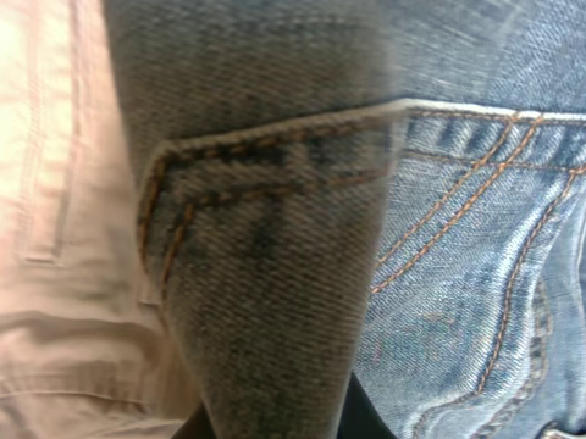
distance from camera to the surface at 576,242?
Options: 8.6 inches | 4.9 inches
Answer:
8.6 inches
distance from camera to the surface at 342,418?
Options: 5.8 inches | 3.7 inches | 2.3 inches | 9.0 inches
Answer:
2.3 inches
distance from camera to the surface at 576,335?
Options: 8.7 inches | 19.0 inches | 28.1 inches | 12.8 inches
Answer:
8.7 inches
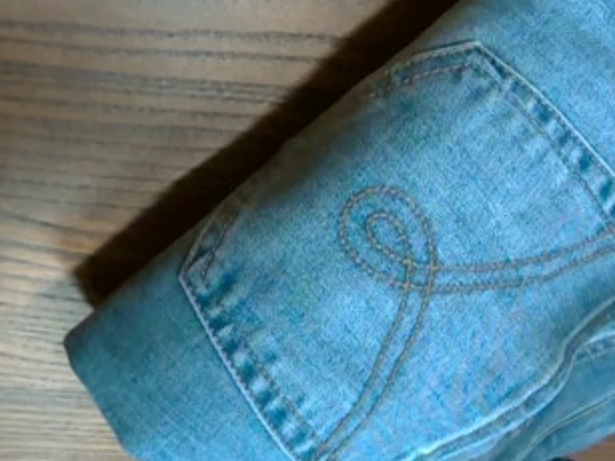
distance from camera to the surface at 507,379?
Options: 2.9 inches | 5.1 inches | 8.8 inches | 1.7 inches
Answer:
8.8 inches
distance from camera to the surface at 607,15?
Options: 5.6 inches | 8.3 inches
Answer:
8.3 inches
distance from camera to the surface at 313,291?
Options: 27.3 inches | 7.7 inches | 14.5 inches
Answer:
7.7 inches
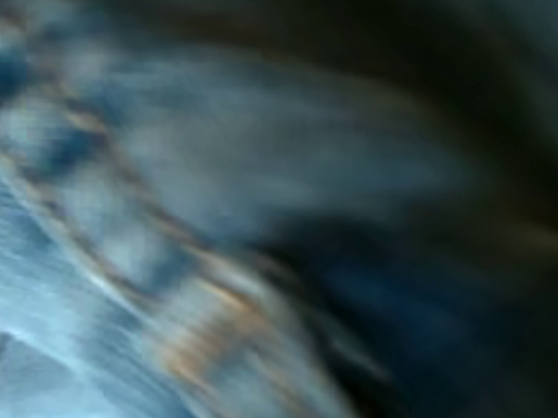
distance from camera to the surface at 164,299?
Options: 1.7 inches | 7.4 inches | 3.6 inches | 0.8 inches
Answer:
3.6 inches
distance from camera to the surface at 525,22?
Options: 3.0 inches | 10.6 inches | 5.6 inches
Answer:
3.0 inches
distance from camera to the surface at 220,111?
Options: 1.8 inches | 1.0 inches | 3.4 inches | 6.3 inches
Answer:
3.4 inches
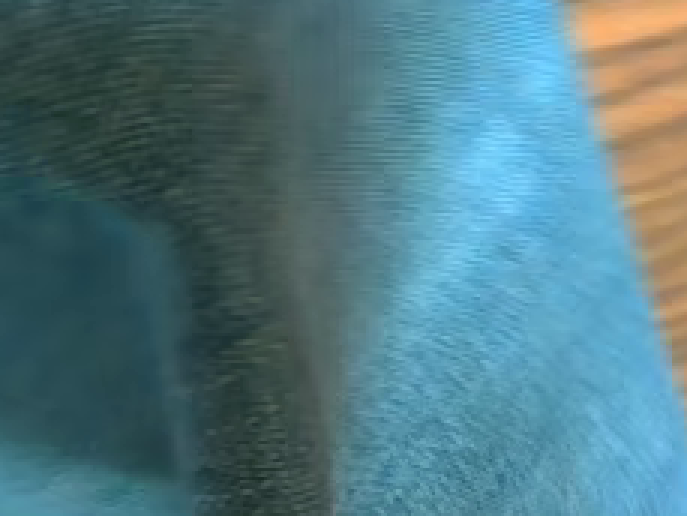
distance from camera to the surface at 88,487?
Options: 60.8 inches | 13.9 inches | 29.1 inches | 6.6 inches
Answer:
6.6 inches
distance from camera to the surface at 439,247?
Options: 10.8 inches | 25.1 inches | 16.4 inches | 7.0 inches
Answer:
7.0 inches
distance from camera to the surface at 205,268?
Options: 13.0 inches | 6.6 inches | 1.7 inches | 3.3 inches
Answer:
6.6 inches
